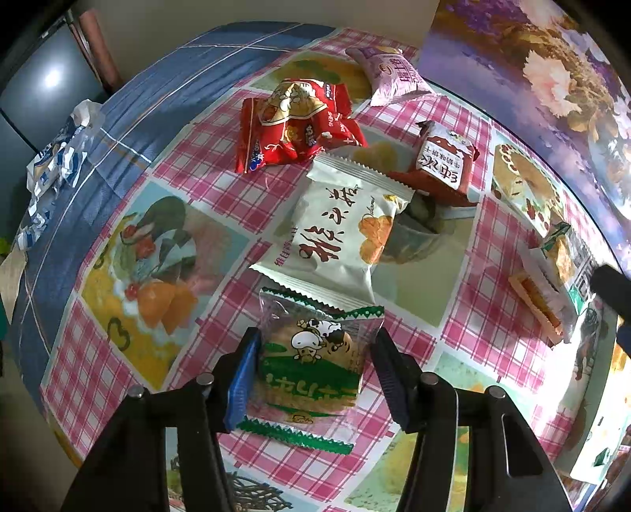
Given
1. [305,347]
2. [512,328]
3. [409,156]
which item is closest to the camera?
[305,347]

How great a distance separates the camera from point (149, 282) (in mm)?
134

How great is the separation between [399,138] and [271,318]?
16.6 cm

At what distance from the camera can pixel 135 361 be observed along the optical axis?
0.119 metres

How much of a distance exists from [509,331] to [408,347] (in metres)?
0.083

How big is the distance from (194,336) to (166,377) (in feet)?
0.113

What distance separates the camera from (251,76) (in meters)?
0.196

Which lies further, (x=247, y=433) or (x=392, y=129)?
(x=392, y=129)

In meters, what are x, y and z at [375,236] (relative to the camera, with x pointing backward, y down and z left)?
(-0.121, -0.017, -0.032)

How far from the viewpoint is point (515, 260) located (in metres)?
0.138

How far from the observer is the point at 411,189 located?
0.450 feet

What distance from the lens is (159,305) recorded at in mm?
130

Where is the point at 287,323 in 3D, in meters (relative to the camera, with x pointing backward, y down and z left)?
(-0.107, 0.024, 0.012)

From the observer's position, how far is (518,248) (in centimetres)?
14.1

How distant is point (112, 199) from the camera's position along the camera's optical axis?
0.154m

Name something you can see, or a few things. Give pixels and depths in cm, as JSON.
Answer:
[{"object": "blue plaid cloth", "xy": [130, 130], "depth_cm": 18.2}, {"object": "pink-checked tablecloth", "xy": [221, 185], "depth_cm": 15.3}, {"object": "cow-print cracker packet", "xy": [312, 368], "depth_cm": 10.0}]

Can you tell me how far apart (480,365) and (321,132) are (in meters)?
0.175

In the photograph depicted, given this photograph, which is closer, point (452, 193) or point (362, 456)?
point (362, 456)
